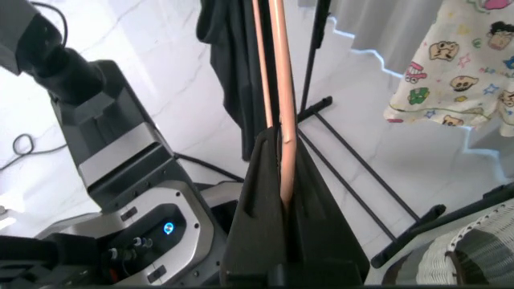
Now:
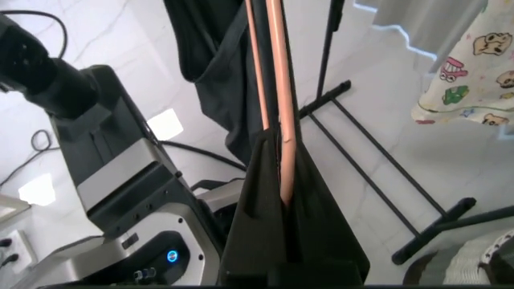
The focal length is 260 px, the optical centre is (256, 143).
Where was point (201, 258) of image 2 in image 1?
[196, 226]
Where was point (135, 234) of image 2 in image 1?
[134, 208]
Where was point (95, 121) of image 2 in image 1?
[99, 107]
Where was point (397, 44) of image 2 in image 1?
[374, 67]
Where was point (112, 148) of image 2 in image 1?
[114, 131]
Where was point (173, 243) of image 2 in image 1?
[169, 216]
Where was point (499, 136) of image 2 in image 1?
[463, 149]
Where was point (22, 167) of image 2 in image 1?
[2, 170]
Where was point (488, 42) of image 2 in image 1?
[440, 48]
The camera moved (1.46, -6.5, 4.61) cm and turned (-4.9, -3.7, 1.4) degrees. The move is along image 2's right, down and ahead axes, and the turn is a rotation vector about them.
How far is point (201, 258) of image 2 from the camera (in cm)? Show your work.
Match in image 1: (196, 226)
Lens distortion: small
With the camera's turn undone = (196, 226) rotated by (4.9, 3.7, -1.4) degrees = (216, 202)
Shift in y = 202 − 258 = -56 px
Pixels from centre = 202 − 143 = 59 px
Depth = (focal length × move down − pixels from centre × move ahead) / shift = (260 × (-6.5) − 59 × 4.61) / (-56) = (-1690 − 271.99) / (-56) = -1961.99 / (-56) = 35.0 cm
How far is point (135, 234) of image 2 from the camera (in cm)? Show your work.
Match in image 1: (134, 208)
Lens distortion: small
With the camera's turn undone = (134, 208) rotated by (4.9, 3.7, -1.4) degrees = (157, 186)
Shift in y = 186 − 234 = -48 px
Pixels from centre = 186 − 143 = 43 px
Depth = (focal length × move down − pixels from centre × move ahead) / shift = (260 × (-6.5) − 43 × 4.61) / (-48) = (-1690 − 198.23) / (-48) = -1888.23 / (-48) = 39.3 cm
